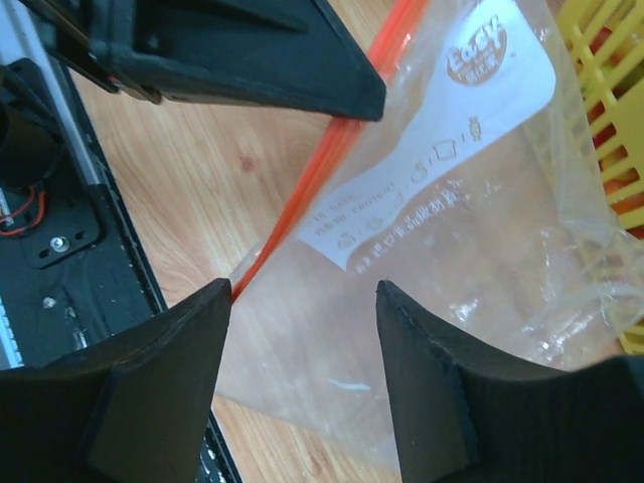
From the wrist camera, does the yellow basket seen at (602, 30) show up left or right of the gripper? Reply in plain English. Confirmed: right.
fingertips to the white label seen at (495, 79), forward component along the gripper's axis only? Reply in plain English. 5.6 cm.
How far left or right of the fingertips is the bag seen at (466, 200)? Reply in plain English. Close to 13.3 cm to the right.
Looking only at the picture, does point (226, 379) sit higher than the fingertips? No.
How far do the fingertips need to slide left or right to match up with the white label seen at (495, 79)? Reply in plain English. Roughly 7.2 cm to the right for the white label seen at (495, 79).
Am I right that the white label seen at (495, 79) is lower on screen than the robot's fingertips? No.
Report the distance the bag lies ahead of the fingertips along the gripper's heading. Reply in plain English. Looks like 16.1 cm.
